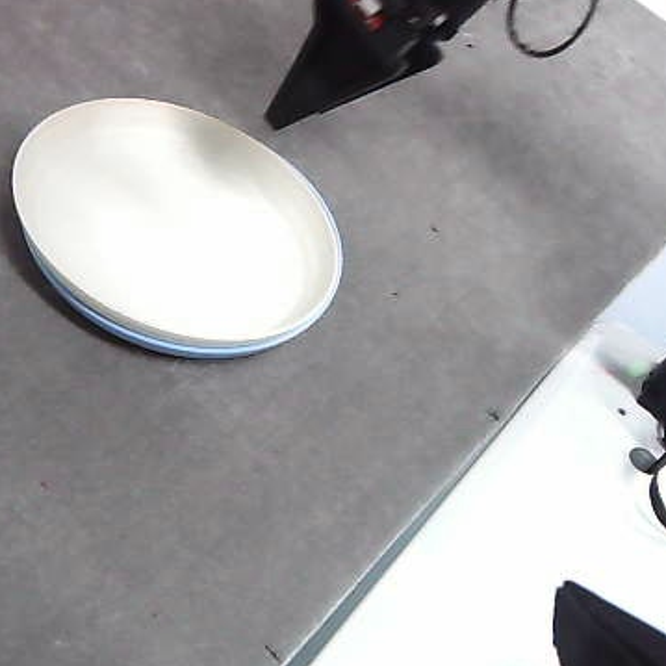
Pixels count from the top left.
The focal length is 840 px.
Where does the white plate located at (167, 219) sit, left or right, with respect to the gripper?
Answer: left
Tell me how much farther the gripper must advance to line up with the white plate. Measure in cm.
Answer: 44.0
